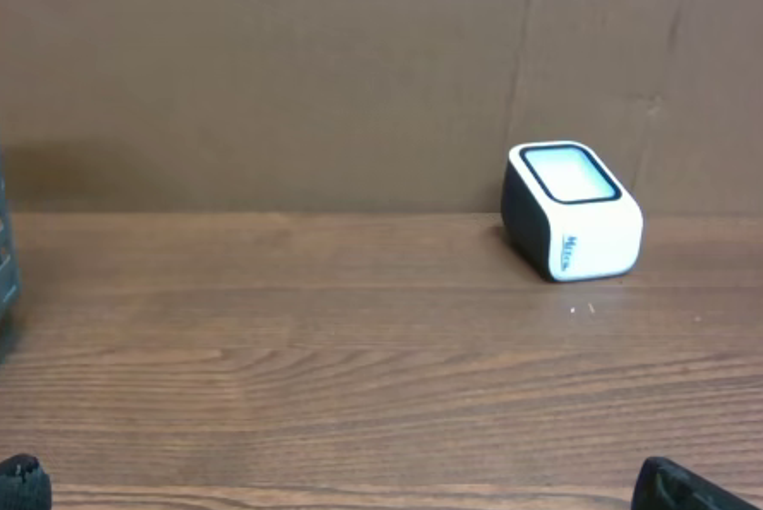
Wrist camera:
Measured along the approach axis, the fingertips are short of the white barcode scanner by thirty-seven centimetres.
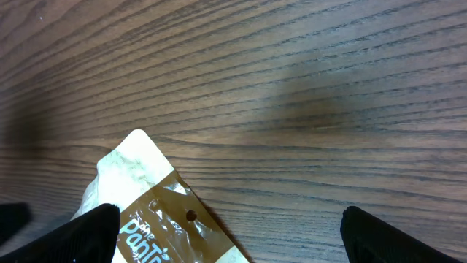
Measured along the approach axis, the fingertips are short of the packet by five centimetres.
